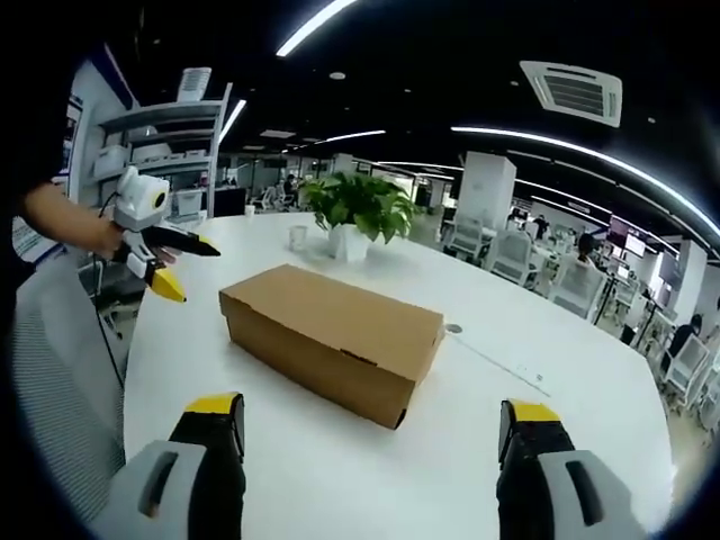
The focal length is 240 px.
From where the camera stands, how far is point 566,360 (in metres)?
0.393

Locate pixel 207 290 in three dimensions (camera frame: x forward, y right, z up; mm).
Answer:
(460, -381, -3)

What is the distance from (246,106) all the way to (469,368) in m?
5.458

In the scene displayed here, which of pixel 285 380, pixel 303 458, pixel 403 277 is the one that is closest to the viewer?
pixel 303 458

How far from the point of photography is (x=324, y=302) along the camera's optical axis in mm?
317

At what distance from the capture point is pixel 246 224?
1.181 m

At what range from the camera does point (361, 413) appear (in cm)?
25.4

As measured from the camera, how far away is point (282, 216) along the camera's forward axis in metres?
1.529

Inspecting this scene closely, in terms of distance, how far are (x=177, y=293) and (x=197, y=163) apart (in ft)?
8.151

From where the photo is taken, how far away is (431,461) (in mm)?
203

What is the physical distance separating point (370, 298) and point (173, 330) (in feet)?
1.181

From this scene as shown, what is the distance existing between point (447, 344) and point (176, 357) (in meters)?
0.470

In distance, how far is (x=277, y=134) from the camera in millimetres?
4840

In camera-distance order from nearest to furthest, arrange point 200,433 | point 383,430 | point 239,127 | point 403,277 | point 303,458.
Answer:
point 200,433, point 303,458, point 383,430, point 403,277, point 239,127

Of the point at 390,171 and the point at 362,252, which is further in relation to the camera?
the point at 390,171

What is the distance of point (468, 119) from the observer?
9.921ft

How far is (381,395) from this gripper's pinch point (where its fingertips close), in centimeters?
11.3

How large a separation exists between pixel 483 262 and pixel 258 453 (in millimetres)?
3216

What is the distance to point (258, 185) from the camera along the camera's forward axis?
561.1 cm

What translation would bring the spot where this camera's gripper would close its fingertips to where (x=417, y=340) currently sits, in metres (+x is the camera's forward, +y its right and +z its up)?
(0.137, 0.043, -0.003)

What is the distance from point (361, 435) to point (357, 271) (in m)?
0.523

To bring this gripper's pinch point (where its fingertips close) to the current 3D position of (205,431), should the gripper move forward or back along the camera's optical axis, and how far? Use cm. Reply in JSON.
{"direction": "back", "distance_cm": 6.5}

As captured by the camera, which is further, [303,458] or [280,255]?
[280,255]

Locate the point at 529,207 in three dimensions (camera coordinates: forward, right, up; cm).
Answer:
(524.3, 439.9, 228.1)

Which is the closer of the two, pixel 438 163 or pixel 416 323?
pixel 416 323

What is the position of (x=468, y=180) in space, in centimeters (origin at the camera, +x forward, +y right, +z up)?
(496.3, 236.1, 263.8)

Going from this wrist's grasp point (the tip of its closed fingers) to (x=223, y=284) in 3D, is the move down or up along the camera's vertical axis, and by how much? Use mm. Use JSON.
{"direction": "up", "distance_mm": 69}
